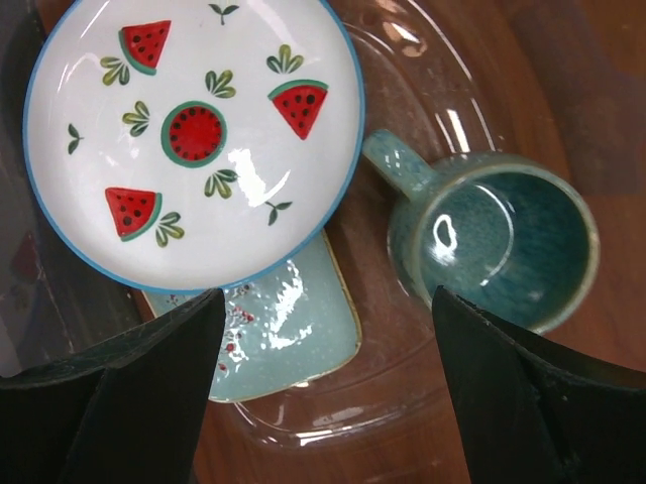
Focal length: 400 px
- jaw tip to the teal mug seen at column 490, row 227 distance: 159 millimeters
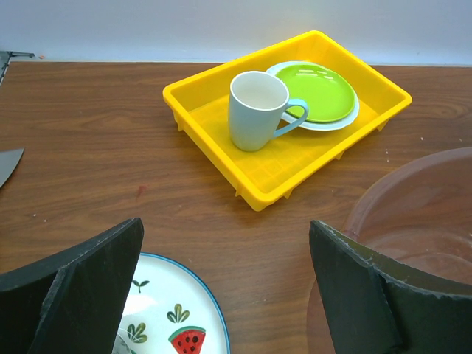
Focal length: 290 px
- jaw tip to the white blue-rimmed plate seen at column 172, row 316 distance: 191 millimeters
